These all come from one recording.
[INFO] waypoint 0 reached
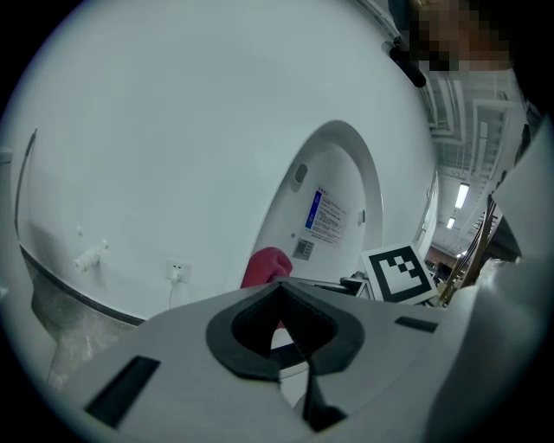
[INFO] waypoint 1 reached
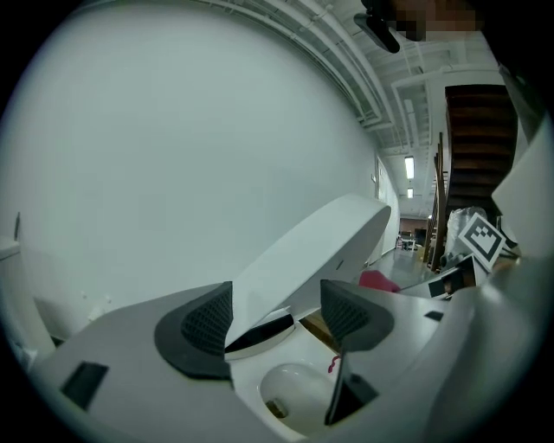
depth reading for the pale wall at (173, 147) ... 40.4cm.
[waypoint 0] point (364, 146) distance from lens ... 28.1cm.
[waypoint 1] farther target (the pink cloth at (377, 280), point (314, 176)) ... Point (314, 176).
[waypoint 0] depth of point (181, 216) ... 32.1cm.
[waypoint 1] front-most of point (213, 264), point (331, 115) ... Point (213, 264).
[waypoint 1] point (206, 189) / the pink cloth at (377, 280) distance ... 60.9cm.
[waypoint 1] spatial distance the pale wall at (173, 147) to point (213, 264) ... 53.0cm.
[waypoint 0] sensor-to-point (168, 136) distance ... 24.4cm.
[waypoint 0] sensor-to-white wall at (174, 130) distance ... 24.5cm.
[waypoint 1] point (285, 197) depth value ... 75.5cm.
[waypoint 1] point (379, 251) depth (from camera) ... 236.2cm.
